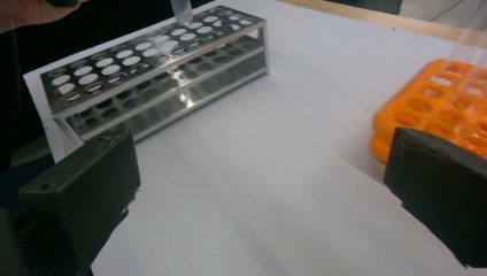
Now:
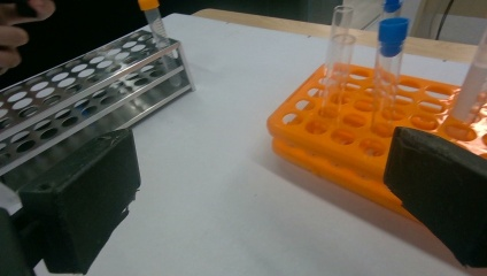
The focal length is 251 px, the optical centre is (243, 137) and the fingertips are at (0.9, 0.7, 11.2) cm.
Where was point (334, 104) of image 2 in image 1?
[457, 108]
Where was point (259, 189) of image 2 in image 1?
[350, 189]
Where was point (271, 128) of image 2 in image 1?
[377, 123]
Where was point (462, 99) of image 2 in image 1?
out of view
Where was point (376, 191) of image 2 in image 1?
out of view
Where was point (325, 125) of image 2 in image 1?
[450, 131]
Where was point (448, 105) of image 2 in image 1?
out of view
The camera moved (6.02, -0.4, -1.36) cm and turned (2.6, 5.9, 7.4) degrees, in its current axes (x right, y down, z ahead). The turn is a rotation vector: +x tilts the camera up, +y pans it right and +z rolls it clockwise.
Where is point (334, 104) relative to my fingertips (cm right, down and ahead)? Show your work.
Match in image 1: (457, 108)
Lens distortion: small
Corrected for the turn = (457, 108) rotated by (-2.6, -5.9, -7.4) degrees = (411, 98)
Parallax in x = 411 − 334 = 77 px
Pixels from centre = 411 − 243 = 168 px
Depth = (focal length × move right − pixels from centre × move ahead) ÷ parallax = (251 × 6.02 − 168 × (-1.36)) ÷ 77 = (1511.02 − (-228.48)) ÷ 77 = 1739.5 ÷ 77 = 22.6 cm
Right of the camera = (x − centre x) × depth ÷ focal length = (334 − 243) × 22.6 ÷ 251 = 8.2 cm
Down from the camera = (y − centre y) × depth ÷ focal length = (104 − 137) × 22.6 ÷ 251 = -3.0 cm
Offset = (right, down, depth) − fingertips = (8.2, -3.0, 22.6) − (0.9, 0.7, 11.2) = (7.3, -3.7, 11.4) cm
Between the fingers? no
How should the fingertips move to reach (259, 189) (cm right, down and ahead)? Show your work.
Match in image 1: (350, 189)
Lens distortion: small
Corrected for the turn = (350, 189) rotated by (-2.6, -5.9, -7.4) degrees = (328, 186)
Parallax in x = 328 − 259 = 69 px
Pixels from centre = 328 − 243 = 85 px
Depth = (focal length × move right − pixels from centre × move ahead) ÷ parallax = (251 × 6.02 − 85 × (-1.36)) ÷ 69 = (1511.02 − (-115.6)) ÷ 69 = 1626.62 ÷ 69 = 23.6 cm
Right of the camera = (x − centre x) × depth ÷ focal length = (259 − 243) × 23.6 ÷ 251 = 1.5 cm
Down from the camera = (y − centre y) × depth ÷ focal length = (189 − 137) × 23.6 ÷ 251 = 4.9 cm
Offset = (right, down, depth) − fingertips = (1.5, 4.9, 23.6) − (0.9, 0.7, 11.2) = (0.6, 4.2, 12.4) cm
Between the fingers? no
